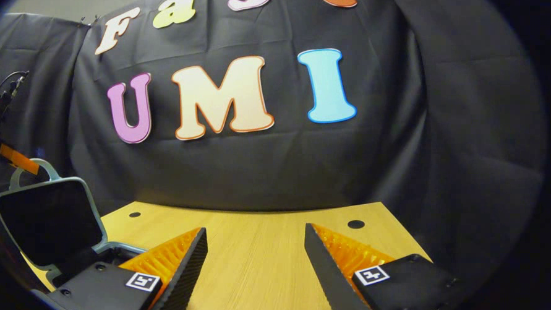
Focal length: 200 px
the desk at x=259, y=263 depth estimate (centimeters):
40.5
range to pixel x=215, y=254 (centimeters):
43.5
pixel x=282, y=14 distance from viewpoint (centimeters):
59.3
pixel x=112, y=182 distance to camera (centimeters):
65.0
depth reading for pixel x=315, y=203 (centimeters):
70.3
